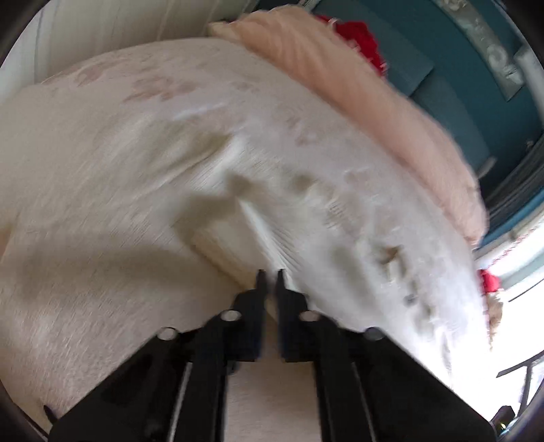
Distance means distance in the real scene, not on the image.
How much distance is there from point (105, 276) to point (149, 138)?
126mm

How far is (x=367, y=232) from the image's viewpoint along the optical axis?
25.5 cm

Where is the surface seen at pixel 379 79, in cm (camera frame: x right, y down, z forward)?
(36.5, -47.1, 50.1)

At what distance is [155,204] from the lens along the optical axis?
0.135m

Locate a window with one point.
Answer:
(517, 299)

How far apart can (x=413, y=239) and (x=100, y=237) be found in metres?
0.461

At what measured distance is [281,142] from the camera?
256 mm

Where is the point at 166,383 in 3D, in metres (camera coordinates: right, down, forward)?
(-0.033, 0.052, 0.047)

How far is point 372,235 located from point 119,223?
28.1 cm

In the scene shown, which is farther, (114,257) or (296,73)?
(296,73)

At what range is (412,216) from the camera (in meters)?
0.398

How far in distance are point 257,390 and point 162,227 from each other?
0.127 metres

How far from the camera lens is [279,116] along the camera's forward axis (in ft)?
0.979

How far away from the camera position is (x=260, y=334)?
0.240 ft

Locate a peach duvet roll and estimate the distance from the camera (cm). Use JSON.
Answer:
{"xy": [357, 85], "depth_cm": 47.4}

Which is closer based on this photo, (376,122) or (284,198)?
(284,198)

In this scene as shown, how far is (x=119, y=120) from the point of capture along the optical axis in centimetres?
14.9

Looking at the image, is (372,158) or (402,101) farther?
(402,101)

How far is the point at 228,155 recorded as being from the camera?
0.195m
